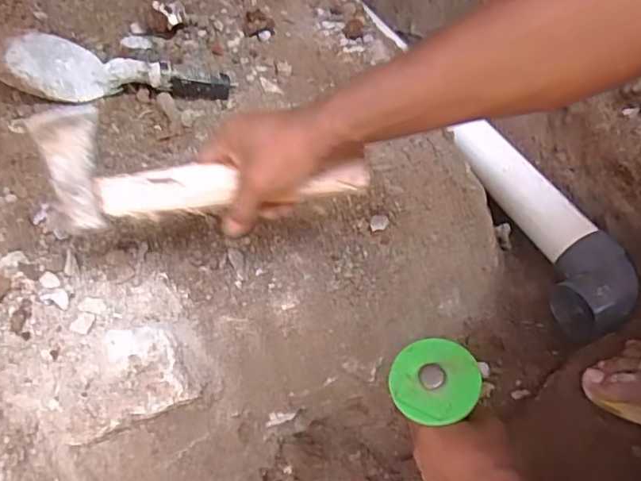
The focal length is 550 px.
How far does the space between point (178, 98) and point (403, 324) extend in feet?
1.281

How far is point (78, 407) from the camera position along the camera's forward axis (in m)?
0.502

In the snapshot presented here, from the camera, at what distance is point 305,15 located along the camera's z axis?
0.870 metres

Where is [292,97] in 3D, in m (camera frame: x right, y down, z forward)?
(-0.037, -0.188, 0.715)

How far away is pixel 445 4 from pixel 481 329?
717mm

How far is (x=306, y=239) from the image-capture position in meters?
0.648

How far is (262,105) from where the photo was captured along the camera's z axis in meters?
0.699

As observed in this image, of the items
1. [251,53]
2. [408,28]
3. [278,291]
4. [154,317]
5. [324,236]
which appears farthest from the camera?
[408,28]

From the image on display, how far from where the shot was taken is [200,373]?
560 millimetres

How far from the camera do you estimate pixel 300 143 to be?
1.373 feet

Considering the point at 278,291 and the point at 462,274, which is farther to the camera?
the point at 462,274

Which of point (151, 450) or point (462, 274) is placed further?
point (462, 274)

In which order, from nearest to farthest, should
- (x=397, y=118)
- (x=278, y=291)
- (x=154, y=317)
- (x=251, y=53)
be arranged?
(x=397, y=118) → (x=154, y=317) → (x=278, y=291) → (x=251, y=53)

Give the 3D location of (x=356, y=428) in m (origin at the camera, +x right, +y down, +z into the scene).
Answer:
(0.045, 0.240, 0.703)

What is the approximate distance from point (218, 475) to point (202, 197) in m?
0.318

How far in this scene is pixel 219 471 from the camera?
58.6 centimetres

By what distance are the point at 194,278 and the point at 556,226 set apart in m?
0.557

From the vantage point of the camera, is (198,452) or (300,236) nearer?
(198,452)

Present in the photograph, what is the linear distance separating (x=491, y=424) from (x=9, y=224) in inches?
20.20

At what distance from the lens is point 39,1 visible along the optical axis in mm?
622

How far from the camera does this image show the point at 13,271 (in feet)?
1.750

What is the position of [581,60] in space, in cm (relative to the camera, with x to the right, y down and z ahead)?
(15.7, -10.8, 34.1)

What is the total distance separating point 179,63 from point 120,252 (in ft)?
0.881
